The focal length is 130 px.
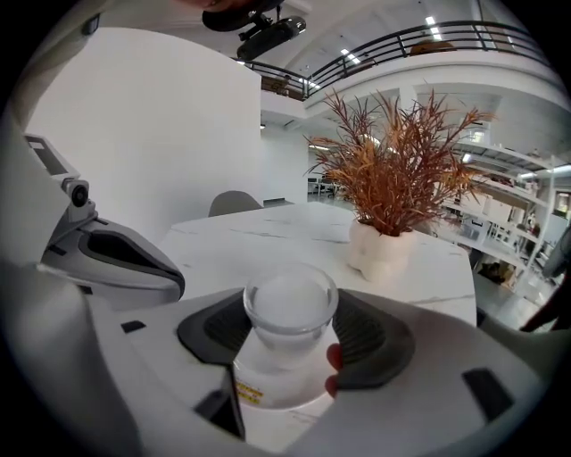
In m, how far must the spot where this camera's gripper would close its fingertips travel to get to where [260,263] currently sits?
0.138

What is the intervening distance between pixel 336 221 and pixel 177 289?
43.6 cm

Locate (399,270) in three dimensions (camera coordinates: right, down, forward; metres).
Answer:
(0.175, 0.072, 0.171)

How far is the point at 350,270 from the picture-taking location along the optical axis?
214mm

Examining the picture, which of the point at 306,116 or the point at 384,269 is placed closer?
the point at 384,269

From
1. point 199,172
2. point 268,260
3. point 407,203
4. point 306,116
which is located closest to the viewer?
point 407,203

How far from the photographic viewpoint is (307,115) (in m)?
2.771

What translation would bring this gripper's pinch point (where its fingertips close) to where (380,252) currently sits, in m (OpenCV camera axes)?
(0.133, -0.016, 0.055)

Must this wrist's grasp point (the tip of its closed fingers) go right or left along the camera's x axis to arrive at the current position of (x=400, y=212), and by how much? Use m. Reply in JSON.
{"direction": "right", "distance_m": 0.138}

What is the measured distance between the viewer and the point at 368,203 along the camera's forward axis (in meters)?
0.157

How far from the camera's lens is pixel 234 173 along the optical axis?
42.68 inches

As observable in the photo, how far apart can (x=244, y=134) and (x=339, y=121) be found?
3336 millimetres

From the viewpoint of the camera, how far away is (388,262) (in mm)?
159

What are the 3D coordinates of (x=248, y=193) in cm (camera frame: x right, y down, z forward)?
(-36.9, -30.1, 121.9)

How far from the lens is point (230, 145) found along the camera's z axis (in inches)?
39.38

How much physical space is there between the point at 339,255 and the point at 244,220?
1.050ft

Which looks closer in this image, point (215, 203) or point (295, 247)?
point (295, 247)

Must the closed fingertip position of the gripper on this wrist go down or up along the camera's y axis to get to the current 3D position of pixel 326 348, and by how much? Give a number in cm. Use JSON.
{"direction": "down", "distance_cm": 7.9}

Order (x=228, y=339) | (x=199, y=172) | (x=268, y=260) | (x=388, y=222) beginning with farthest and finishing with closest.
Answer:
(x=199, y=172)
(x=268, y=260)
(x=388, y=222)
(x=228, y=339)

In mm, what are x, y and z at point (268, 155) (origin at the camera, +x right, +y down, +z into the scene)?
(-562, -2076, 3746)

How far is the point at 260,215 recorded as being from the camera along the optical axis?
0.497 m

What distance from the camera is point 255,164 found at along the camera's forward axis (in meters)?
1.215

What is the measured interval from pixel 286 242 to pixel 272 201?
13.157 ft

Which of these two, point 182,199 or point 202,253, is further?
point 182,199

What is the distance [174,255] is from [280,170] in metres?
4.199

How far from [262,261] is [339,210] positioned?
44.8 centimetres

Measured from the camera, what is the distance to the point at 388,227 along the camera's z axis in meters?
0.148
